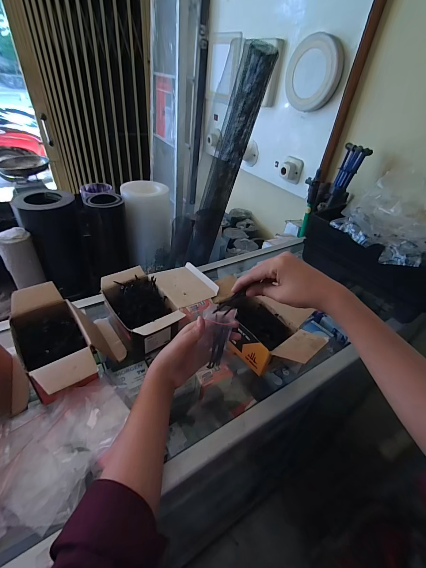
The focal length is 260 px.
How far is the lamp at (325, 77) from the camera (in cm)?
87.5
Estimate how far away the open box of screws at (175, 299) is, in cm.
50.5
